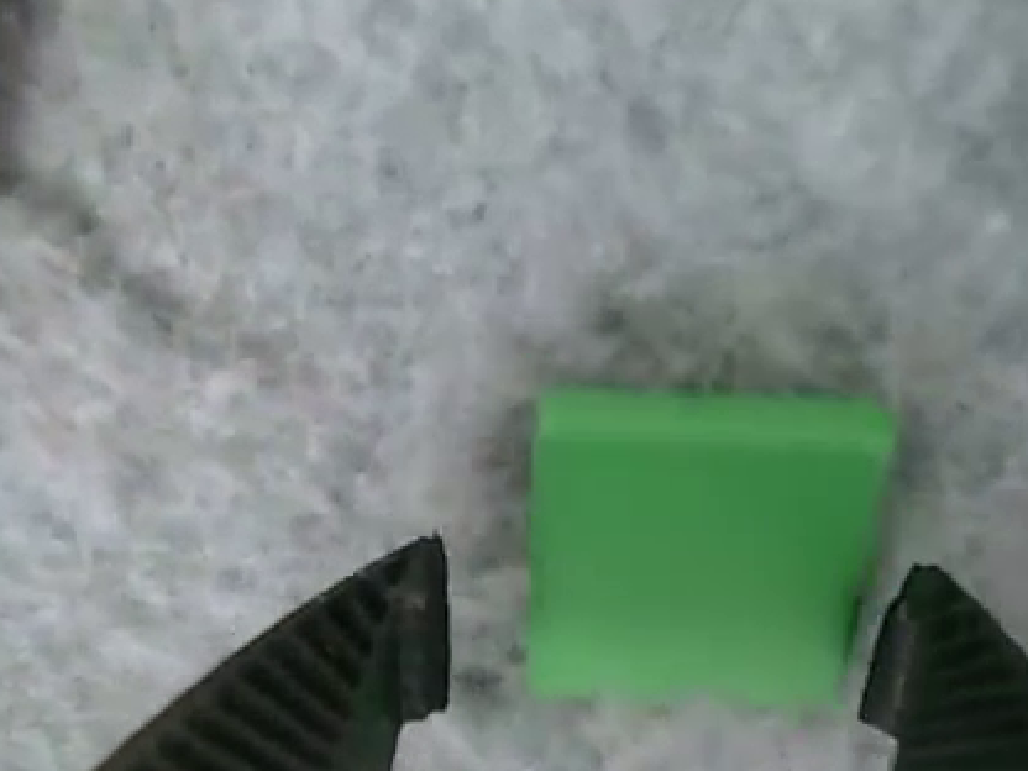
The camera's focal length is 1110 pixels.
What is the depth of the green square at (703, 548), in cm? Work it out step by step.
Actual size ≈ 3.5 cm
Endpoints: (533, 543), (874, 555)
Size in pixels = √((874 − 533)² + (555 − 543)²) = 341 px
Depth = focal length × actual size / size in pixels = 1110 × 3.5 / 341 = 11.4 cm
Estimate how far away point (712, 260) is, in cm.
10.8
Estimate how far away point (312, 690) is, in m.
0.098
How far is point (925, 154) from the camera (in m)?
0.103
